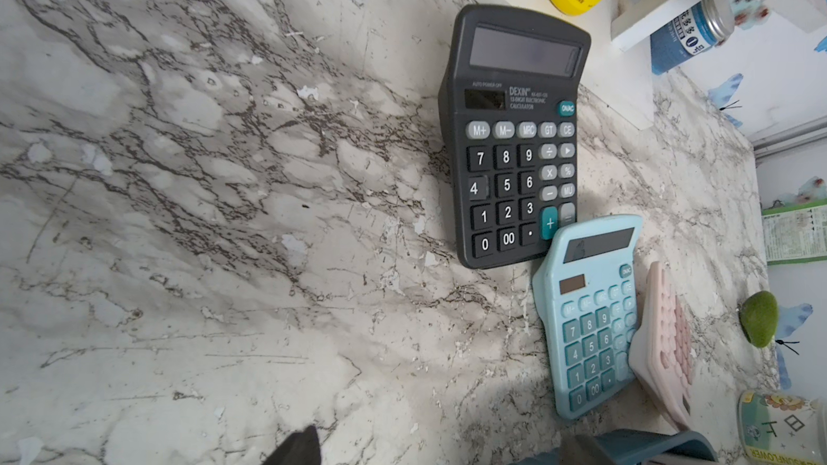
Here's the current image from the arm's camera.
Relative to the camera, the keys-up blue calculator @ (582, 283) sits at a depth of 11 in.
In the tool frame, the up-or-down offset from the tool line to the black calculator @ (519, 52) is 4 in up.
The lateral shift required before the jaws line up with the black calculator @ (519, 52) is 2 in right.
